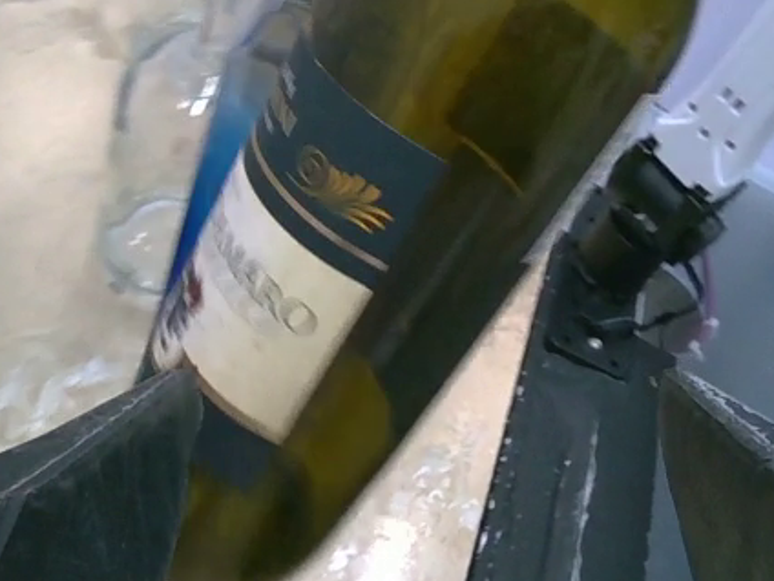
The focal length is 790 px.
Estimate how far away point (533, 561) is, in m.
0.47
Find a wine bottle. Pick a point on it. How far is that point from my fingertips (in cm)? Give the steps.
Where the fingertips would meet: at (428, 388), depth ≈ 14.8 cm
Wine bottle: at (504, 0), depth ≈ 13.8 cm
Forward = object depth − fingertip depth = 13.8 − 14.8 = -1.0 cm
Right of the fingertips ≈ 1.4 cm
Down from the fingertips ≈ -7.0 cm
Straight-line distance = √(forward² + right² + down²) = √((-1.0)² + 1.4² + (-7.0)²) = 7.2 cm
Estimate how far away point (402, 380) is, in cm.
17.7
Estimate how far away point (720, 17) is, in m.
0.78
